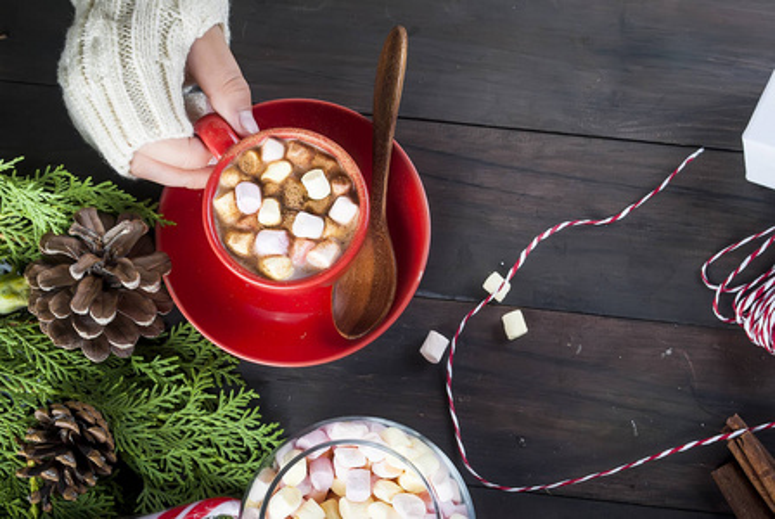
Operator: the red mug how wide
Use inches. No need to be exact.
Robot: 3 in
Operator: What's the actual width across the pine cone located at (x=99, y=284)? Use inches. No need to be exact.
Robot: 3 in
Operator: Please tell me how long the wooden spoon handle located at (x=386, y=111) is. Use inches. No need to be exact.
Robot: 4 in
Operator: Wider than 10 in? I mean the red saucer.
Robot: nope
